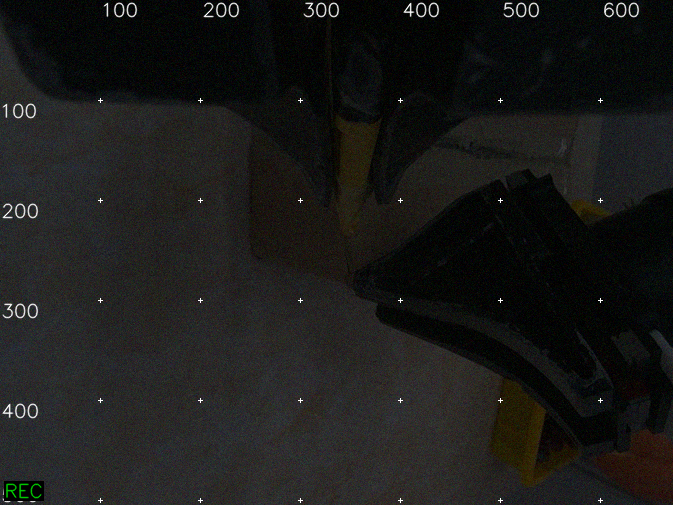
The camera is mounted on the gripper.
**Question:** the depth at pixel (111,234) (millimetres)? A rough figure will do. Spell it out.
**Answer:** Two hundred thirty-four millimetres

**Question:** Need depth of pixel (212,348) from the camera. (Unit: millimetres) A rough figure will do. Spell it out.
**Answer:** Two hundred eighty-four millimetres

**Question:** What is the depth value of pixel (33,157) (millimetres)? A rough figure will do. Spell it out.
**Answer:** Two hundred six millimetres

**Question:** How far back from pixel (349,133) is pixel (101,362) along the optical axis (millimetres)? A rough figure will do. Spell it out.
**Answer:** One hundred fifty-two millimetres

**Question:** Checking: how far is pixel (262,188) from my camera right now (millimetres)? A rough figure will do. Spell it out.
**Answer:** Two hundred seventy-three millimetres

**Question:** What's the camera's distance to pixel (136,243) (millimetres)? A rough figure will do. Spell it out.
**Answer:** Two hundred forty-three millimetres

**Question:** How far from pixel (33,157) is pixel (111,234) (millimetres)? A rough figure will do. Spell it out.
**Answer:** Fifty-three millimetres

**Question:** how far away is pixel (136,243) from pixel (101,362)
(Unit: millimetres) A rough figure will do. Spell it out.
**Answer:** Seventy-two millimetres

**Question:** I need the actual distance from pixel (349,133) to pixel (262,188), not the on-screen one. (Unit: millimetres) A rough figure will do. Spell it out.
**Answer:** One hundred ninety-three millimetres

